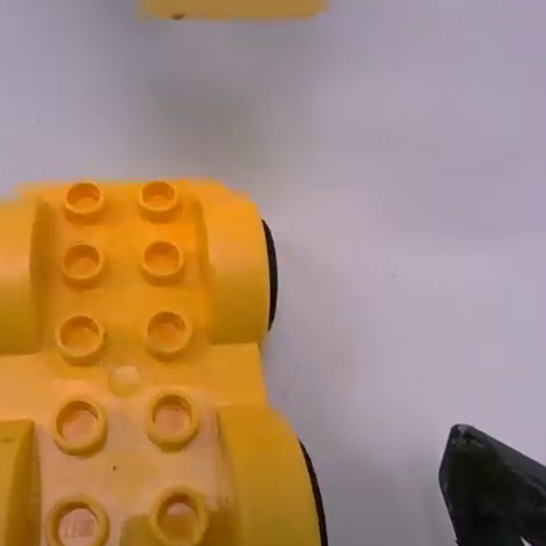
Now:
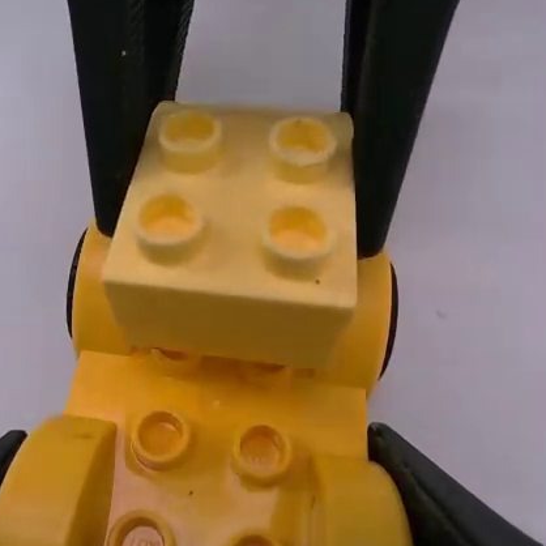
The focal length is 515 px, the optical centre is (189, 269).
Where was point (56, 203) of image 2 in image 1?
hidden
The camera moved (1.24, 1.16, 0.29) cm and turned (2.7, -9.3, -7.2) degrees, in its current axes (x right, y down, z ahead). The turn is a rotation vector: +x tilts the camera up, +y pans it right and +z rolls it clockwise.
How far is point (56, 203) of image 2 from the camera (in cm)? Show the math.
Same point in image 1: hidden, so can't triangulate
Depth ≈ 15.7 cm
